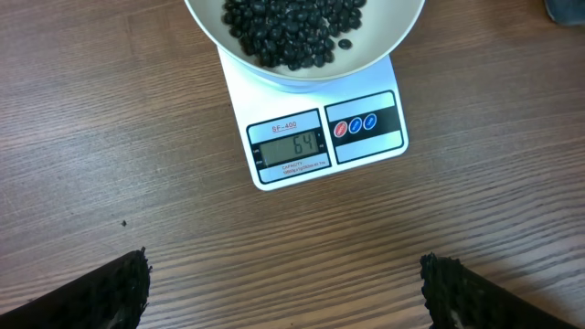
**Question:** Would the hand remain short of the small scale located at (320, 132) following a 12 cm forward move along its axis? Format: JSON
**Answer:** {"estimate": true}

**Question:** Would the hand remain short of the display located at (283, 150) following a 8.1 cm forward move along its axis? Format: JSON
**Answer:** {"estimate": true}

